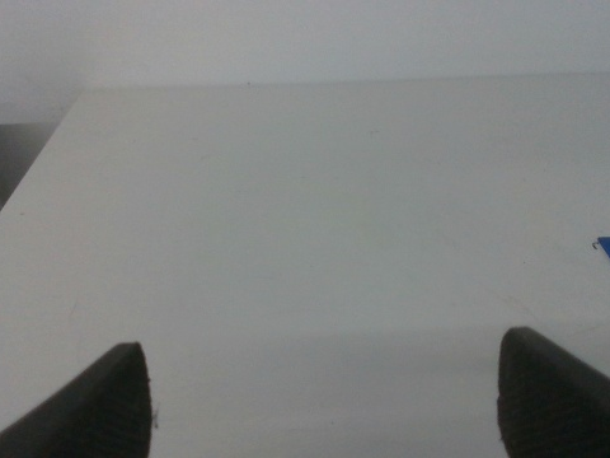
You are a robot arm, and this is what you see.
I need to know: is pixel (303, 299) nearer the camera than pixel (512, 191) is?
yes
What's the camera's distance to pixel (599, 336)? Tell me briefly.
Maybe 304 mm.
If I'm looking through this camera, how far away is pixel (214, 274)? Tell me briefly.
Close to 356 mm.
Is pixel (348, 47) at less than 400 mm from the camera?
no
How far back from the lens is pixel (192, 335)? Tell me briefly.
Maybe 312 mm.
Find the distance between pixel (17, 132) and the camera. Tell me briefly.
Depth: 644 mm.
